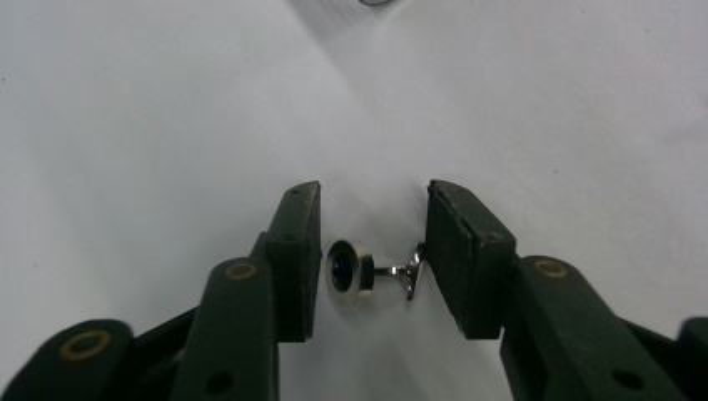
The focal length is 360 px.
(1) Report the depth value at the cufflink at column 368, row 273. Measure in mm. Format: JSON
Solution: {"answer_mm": 106}
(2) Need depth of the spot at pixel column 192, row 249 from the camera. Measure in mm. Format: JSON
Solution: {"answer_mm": 114}
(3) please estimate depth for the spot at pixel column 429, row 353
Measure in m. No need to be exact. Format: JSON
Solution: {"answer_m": 0.11}
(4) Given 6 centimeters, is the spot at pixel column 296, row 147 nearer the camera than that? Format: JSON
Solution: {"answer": false}
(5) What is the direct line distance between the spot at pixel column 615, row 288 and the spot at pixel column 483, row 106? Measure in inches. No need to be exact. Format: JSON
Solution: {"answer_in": 3}
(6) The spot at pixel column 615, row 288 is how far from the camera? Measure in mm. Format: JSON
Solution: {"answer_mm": 105}
